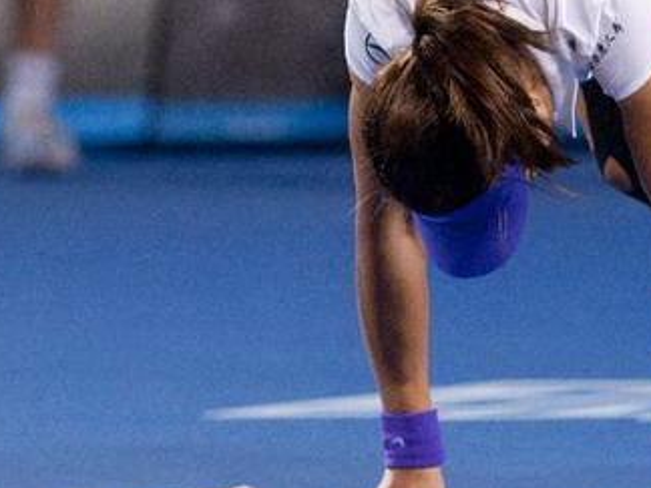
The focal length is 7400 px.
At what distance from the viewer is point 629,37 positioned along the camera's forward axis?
9.01 meters

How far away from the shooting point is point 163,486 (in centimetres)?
1068

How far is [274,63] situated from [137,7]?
0.44 meters

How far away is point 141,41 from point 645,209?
3.45 metres

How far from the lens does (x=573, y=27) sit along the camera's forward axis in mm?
8971

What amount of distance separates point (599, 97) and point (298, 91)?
10.4m

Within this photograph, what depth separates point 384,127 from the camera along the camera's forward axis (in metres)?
8.93

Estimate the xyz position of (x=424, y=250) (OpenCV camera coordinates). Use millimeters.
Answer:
(131, 8, 9750)

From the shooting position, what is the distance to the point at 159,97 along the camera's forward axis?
2139cm

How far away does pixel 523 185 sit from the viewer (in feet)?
30.2

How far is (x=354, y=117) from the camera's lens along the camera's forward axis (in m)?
9.37

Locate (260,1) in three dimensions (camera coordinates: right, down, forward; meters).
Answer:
(-0.19, -0.69, 21.01)

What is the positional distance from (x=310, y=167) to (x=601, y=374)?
307 inches

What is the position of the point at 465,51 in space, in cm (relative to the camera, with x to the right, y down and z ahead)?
(17, -23, 876)

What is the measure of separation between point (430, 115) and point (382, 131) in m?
0.15

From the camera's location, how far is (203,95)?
69.8ft

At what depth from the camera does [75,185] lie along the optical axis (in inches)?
769

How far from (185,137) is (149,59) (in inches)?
10.6
